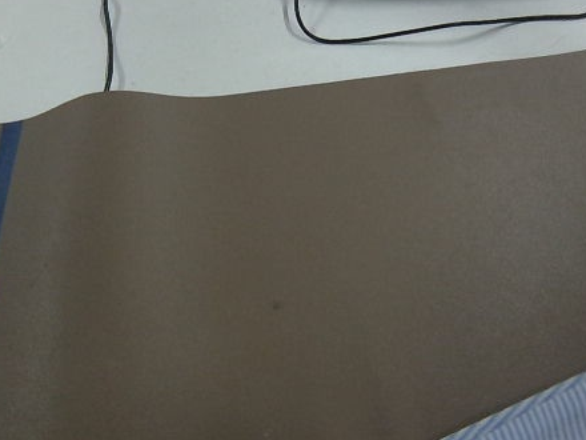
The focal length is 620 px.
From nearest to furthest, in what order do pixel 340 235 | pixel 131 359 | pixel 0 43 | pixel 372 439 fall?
pixel 372 439 → pixel 131 359 → pixel 340 235 → pixel 0 43

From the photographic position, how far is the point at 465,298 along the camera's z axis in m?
0.236

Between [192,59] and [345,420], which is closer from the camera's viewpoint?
[345,420]

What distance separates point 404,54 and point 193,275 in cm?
29.4

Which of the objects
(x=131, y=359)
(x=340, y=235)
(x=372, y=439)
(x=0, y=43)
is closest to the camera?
(x=372, y=439)

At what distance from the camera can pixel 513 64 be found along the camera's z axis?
30.4 centimetres

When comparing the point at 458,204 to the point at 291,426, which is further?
the point at 458,204

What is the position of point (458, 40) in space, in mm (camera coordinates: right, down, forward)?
(128, -138, 474)

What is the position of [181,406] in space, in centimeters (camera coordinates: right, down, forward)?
(-3.9, 6.5, 22.0)

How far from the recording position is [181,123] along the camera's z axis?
29.5 centimetres

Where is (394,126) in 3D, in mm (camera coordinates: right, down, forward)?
(47, -44, 287)

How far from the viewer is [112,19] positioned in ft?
1.693

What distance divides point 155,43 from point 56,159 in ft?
0.785

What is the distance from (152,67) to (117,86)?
0.102ft

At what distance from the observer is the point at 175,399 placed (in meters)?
0.221

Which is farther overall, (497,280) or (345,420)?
(497,280)

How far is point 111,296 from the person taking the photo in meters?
0.245

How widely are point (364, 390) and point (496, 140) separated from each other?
0.129 m

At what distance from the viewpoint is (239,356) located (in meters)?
0.229

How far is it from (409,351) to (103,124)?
176mm

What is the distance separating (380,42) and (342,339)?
314 mm

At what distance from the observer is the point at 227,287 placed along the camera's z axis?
245 mm

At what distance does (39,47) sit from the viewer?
501mm
